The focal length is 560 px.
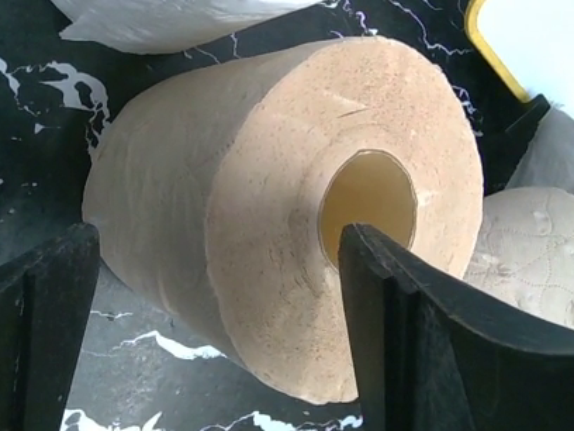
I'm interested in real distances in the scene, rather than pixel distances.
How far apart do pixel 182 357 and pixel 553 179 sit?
0.749ft

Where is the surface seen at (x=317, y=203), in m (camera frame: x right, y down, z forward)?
(0.008, -0.003, 0.156)

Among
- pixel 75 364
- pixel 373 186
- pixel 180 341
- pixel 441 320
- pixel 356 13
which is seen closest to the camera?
pixel 441 320

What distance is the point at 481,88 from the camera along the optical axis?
368mm

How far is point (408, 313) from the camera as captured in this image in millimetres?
96

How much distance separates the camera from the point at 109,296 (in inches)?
9.21

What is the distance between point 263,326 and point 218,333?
0.01m

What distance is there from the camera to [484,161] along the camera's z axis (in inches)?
14.83

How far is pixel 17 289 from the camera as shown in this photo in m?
0.09

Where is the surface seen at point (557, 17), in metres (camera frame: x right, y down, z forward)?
(0.157, -0.115, 0.321)

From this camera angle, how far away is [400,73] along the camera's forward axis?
169 mm

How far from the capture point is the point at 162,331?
250 millimetres

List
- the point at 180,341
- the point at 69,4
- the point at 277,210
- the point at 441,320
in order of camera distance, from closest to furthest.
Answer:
the point at 441,320, the point at 277,210, the point at 69,4, the point at 180,341

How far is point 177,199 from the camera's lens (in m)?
0.15

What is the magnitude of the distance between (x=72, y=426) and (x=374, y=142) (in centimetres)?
17.1

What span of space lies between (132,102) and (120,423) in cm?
13.9

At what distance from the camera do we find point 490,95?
374mm

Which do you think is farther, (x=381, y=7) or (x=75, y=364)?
(x=381, y=7)

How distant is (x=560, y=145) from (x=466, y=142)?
0.17 meters

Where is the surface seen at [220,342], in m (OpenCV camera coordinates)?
(-0.018, 0.034, 0.153)

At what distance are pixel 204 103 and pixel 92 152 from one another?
0.08m

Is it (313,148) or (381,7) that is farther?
(381,7)

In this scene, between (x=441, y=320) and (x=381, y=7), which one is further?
(x=381, y=7)
